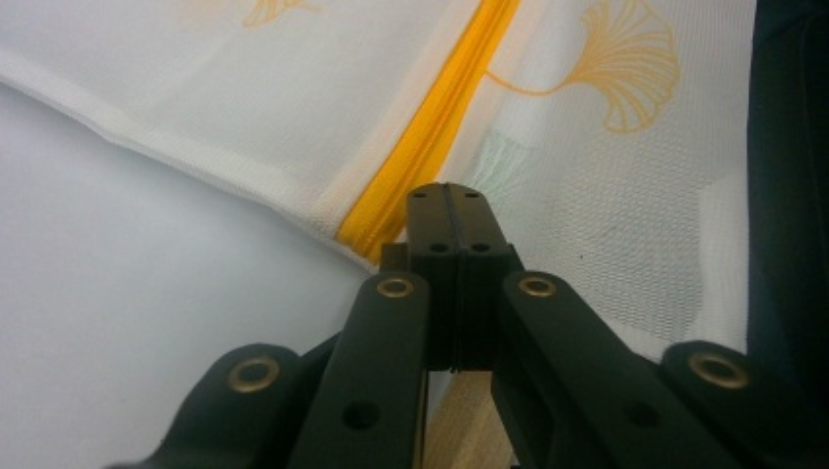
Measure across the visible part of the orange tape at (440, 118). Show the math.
Physical size ≈ 1.3 cm
Edges: (416, 113), (454, 137)
Size in the image = √((454 - 416)² + (137 - 113)²) = 45 px
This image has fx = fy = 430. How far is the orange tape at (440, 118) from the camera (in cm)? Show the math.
Distance = focal length · physical size / size in the image = 430 · 1.3 / 45 = 12.4 cm
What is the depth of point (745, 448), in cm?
5.0
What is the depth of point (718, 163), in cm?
12.6
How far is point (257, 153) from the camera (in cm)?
11.9
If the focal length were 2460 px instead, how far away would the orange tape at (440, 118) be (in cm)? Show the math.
Distance = focal length · physical size / size in the image = 2460 · 1.3 / 45 = 71.1 cm
